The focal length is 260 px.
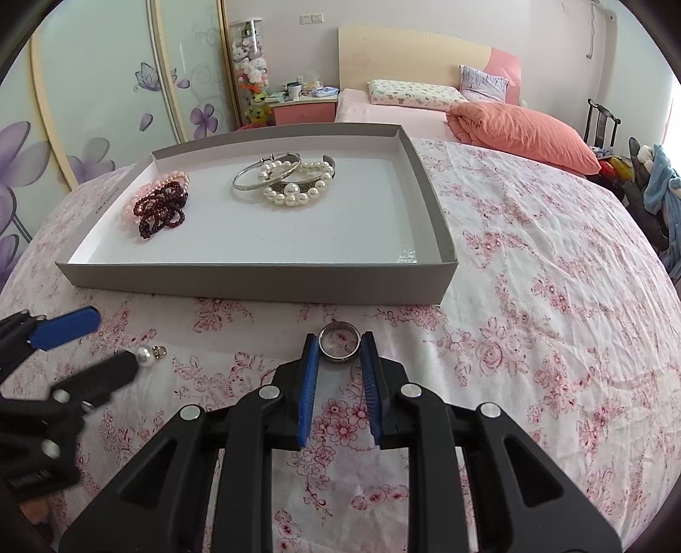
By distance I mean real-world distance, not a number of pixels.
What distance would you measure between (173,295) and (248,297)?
0.06 meters

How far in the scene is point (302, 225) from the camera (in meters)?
0.19

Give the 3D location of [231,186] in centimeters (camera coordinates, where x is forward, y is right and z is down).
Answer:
(23.1, -10.6, -8.8)

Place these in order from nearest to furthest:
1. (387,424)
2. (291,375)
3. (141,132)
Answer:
(387,424), (291,375), (141,132)

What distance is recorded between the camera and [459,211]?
0.20 meters

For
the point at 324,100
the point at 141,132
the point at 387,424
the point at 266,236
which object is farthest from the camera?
the point at 324,100

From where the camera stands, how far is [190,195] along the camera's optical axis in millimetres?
228

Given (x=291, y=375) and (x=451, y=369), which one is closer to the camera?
(x=291, y=375)

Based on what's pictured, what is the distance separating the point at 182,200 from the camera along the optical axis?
21.0cm

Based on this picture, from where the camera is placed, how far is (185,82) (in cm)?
106.1

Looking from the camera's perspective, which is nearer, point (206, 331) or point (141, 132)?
point (206, 331)

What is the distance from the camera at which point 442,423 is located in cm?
6.2

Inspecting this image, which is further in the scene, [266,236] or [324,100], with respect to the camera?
[324,100]

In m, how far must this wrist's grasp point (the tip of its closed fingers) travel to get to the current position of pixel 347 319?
0.02

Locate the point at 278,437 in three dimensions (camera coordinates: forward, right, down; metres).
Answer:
(0.064, -0.018, 0.046)

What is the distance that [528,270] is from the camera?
0.512 feet

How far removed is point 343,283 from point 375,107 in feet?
5.11

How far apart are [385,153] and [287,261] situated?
17.1 centimetres

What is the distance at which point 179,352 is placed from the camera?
4.95 inches

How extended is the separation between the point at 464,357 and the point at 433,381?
22mm

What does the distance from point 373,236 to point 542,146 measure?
3.587 feet

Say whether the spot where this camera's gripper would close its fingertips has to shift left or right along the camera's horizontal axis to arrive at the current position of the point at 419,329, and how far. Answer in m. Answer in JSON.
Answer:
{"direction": "right", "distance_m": 0.041}

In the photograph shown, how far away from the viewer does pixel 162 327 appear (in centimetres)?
13.6

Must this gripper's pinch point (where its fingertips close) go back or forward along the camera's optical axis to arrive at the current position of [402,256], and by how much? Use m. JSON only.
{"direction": "forward", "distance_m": 0.036}

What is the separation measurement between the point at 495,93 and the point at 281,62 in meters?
1.67

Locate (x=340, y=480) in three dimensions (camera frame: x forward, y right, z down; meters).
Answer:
(0.087, 0.000, 0.087)

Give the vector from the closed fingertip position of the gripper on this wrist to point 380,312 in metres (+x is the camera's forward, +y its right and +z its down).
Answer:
(0.012, 0.021, -0.017)
